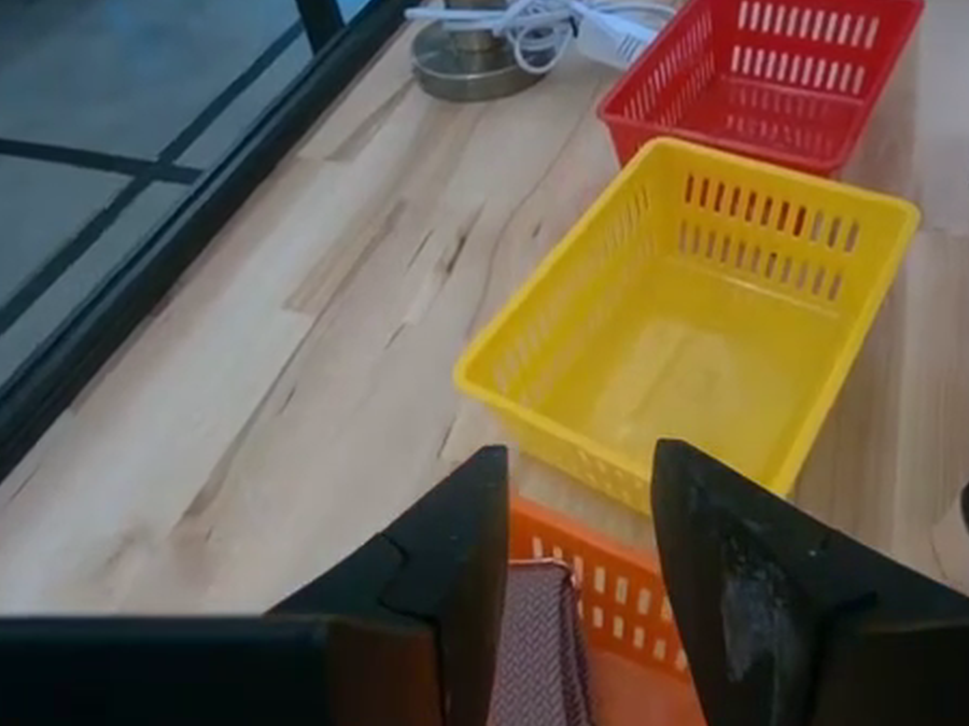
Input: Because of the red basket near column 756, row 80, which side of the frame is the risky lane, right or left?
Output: right
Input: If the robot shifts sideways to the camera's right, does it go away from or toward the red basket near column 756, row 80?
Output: toward
